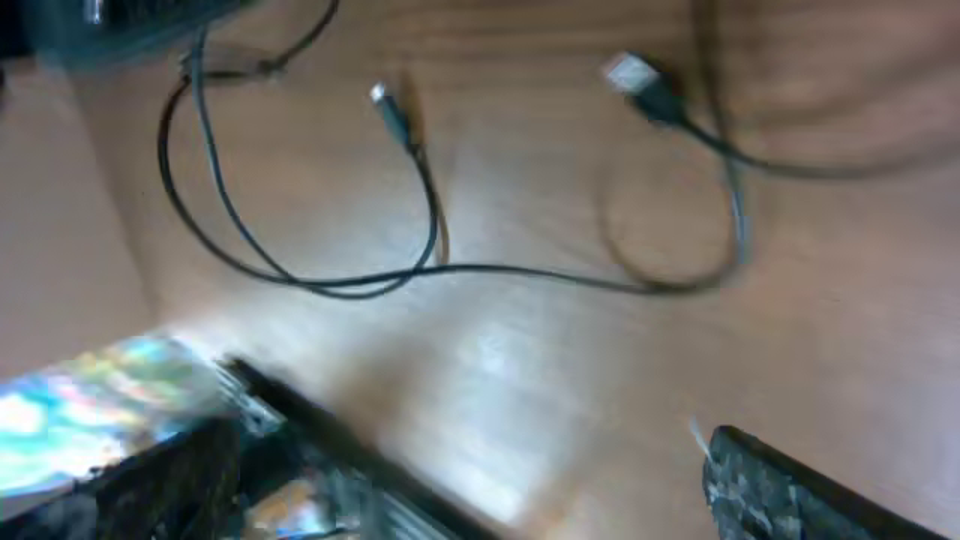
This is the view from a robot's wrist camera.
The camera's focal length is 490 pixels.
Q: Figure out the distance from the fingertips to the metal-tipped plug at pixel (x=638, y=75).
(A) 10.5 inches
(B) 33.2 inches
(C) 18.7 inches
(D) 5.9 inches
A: (D) 5.9 inches
